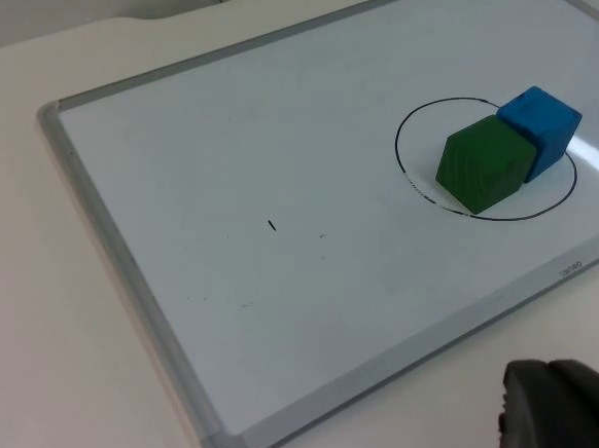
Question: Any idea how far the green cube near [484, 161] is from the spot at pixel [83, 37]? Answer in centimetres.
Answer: 45.1 cm

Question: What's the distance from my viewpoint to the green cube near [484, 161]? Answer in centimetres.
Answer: 48.1 cm

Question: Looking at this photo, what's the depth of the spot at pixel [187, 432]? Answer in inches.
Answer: 15.5 in

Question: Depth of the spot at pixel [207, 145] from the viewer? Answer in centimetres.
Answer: 56.6 cm

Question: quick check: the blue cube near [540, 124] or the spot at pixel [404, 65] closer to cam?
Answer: the blue cube near [540, 124]

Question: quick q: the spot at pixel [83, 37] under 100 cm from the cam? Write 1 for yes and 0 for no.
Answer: 1

